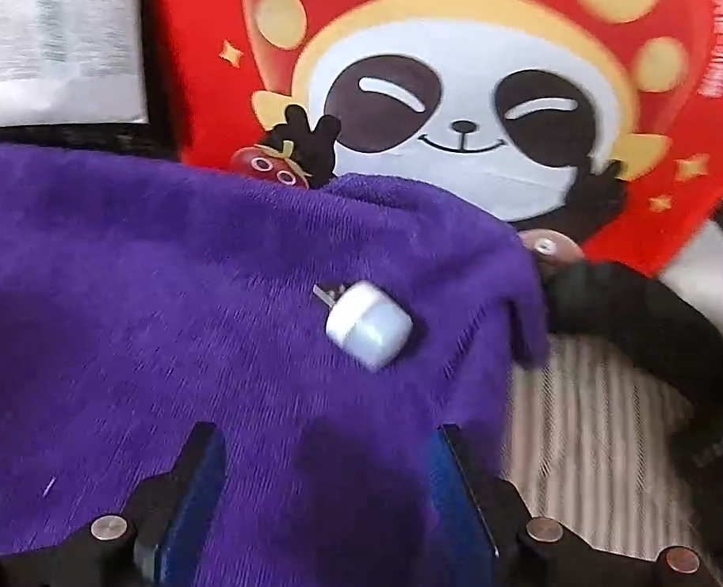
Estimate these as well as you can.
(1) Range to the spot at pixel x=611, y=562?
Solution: 2.6 inches
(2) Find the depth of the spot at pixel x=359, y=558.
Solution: 5.3 inches
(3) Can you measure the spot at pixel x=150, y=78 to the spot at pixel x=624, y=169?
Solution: 7.0 inches
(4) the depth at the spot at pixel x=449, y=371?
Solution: 6.3 inches
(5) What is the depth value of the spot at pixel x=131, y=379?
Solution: 6.2 inches
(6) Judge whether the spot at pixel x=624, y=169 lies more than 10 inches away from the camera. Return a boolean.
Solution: false
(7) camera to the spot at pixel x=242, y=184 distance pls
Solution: 6.8 inches
